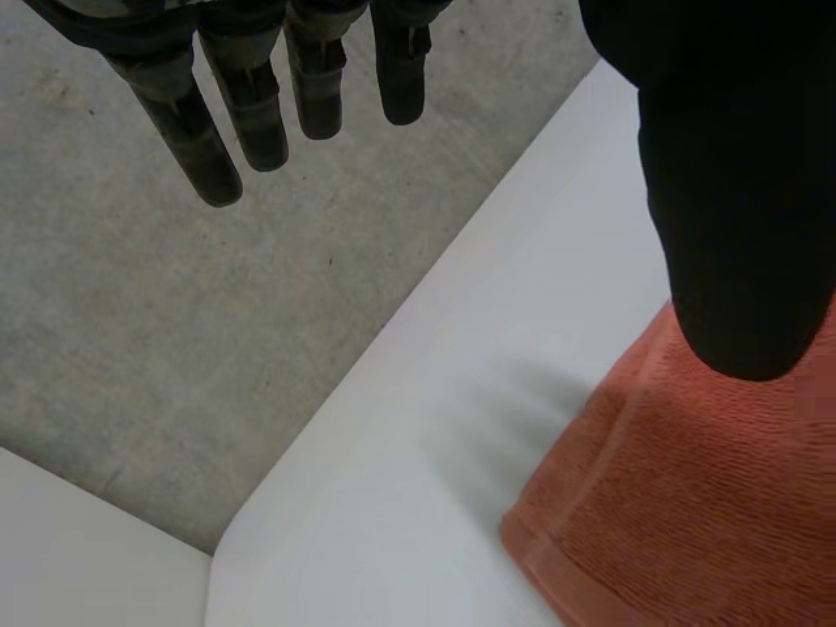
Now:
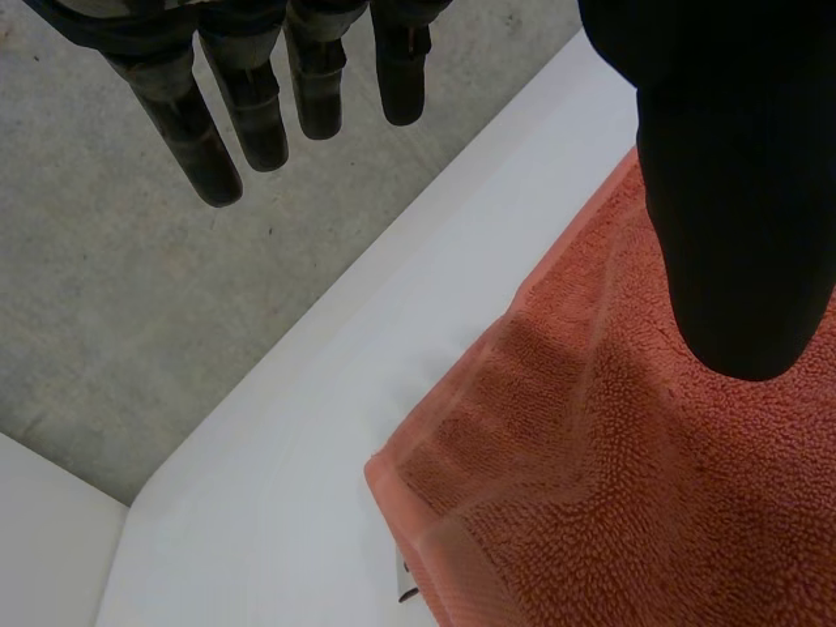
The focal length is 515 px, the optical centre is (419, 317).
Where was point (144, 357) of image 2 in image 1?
[214, 401]
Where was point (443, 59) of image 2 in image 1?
[492, 64]
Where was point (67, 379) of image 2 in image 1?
[141, 430]
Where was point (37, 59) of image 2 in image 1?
[92, 113]
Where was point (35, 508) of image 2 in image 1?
[124, 568]
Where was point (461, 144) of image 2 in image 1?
[518, 151]
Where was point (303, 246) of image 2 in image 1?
[364, 273]
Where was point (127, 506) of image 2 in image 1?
[210, 555]
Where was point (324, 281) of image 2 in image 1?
[388, 307]
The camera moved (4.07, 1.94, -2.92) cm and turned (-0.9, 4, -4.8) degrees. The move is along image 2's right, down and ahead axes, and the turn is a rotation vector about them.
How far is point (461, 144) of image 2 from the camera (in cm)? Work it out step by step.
Same point in image 1: (518, 151)
Lens distortion: small
Without the rotation = (518, 151) rotated by (0.9, -4, 4.8) degrees = (495, 151)
Shift in x = 495 − 461 = 34 px
Pixels from centre = 495 − 419 = 76 px
Depth = (focal length × move right − pixels from centre × move ahead) / shift = (515 × 4.07 − 76 × (-2.92)) / 34 = (2096.05 − (-221.92)) / 34 = 2317.97 / 34 = 68.2 cm
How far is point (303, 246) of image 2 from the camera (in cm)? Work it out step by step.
Same point in image 1: (364, 273)
Lens distortion: small
Without the rotation = (364, 273) rotated by (0.9, -4, 4.8) degrees = (332, 258)
Shift in x = 332 − 303 = 29 px
Pixels from centre = 332 − 419 = -87 px
Depth = (focal length × move right − pixels from centre × move ahead) / shift = (515 × 4.07 − (-87) × (-2.92)) / 29 = (2096.05 − 254.04) / 29 = 1842.01 / 29 = 63.5 cm
